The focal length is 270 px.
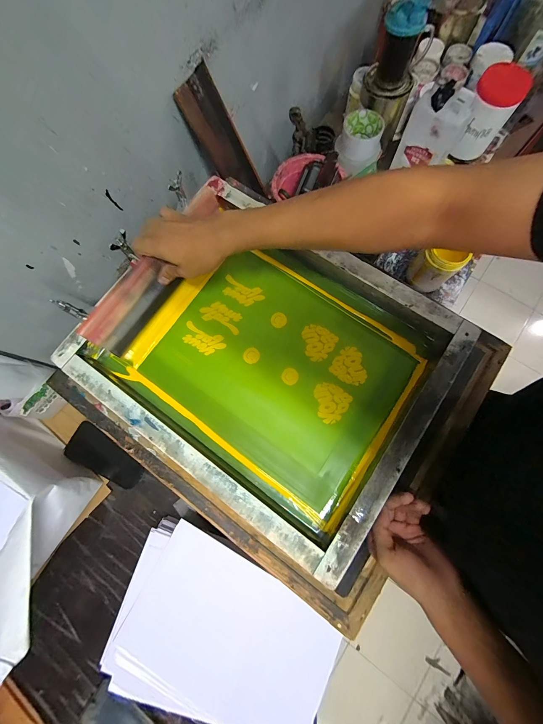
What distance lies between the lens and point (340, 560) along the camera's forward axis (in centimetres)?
33.0

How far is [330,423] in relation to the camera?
413 mm

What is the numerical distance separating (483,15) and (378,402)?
39.07 inches

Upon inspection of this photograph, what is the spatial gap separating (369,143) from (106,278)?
2.051ft

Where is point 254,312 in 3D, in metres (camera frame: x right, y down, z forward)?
(-0.029, -0.084, 0.456)

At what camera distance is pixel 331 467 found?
394 mm

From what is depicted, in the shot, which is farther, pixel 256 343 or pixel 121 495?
pixel 121 495

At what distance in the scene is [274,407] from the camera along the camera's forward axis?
0.42 m

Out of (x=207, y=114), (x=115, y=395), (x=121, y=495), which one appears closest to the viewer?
(x=115, y=395)

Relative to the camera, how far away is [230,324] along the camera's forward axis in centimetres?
45.1

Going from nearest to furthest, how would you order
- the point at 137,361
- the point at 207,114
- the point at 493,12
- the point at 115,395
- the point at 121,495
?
the point at 115,395, the point at 137,361, the point at 207,114, the point at 121,495, the point at 493,12

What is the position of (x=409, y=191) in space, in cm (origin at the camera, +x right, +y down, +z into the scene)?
(12.7, -15.7, 24.6)

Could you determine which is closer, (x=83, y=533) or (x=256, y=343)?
(x=256, y=343)

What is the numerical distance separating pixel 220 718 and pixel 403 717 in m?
1.18

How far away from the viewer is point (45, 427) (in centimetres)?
56.9

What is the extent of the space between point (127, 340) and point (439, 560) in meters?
0.52

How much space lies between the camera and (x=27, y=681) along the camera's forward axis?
1.605 feet

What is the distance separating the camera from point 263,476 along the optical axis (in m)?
0.39

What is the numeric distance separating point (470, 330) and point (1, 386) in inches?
29.25

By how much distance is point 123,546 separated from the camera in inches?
20.95

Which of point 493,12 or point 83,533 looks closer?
point 83,533

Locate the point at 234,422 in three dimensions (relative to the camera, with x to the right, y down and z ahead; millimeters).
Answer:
(-57, 93, 413)

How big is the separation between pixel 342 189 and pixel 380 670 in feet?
5.58
